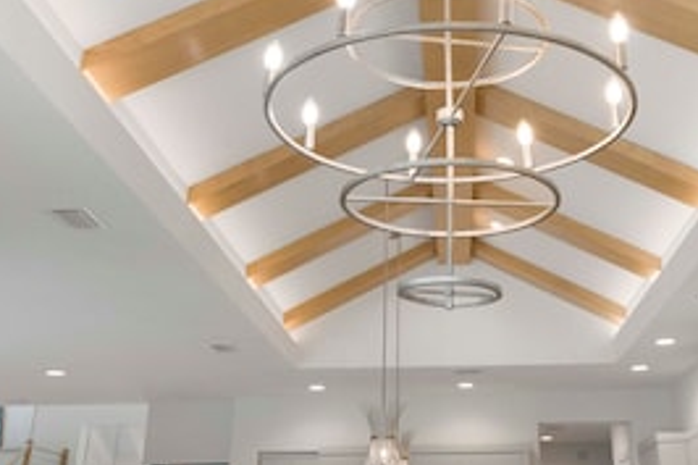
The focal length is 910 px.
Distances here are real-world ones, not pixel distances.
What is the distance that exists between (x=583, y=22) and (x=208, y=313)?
2.95m

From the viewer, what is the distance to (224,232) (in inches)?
213

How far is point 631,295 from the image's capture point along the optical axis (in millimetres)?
6422

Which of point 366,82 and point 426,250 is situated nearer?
point 366,82

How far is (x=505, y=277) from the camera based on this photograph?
23.9 ft

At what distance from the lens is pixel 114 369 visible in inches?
293

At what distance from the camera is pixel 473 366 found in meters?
7.27

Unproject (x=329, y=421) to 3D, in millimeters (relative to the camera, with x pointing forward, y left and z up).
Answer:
(8429, 145, -1661)

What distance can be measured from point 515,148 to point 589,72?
1.42m

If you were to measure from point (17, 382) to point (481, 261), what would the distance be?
4.01 m

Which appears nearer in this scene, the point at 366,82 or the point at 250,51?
the point at 250,51

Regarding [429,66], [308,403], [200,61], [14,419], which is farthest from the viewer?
[14,419]

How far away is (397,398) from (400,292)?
371 cm

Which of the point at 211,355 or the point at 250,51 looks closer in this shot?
the point at 250,51

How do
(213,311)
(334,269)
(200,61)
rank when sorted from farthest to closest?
1. (334,269)
2. (213,311)
3. (200,61)

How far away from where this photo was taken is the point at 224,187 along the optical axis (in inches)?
188

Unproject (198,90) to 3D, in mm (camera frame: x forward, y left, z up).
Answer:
(4003, 642, 619)

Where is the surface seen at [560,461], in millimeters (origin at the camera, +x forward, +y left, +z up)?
(12010, -2774, -2950)

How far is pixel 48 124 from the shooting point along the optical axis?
3.21 meters

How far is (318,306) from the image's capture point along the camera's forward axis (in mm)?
7181

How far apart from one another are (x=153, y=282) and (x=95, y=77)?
1.72m

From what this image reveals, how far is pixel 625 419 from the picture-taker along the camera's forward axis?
8159mm

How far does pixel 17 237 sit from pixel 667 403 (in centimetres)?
594
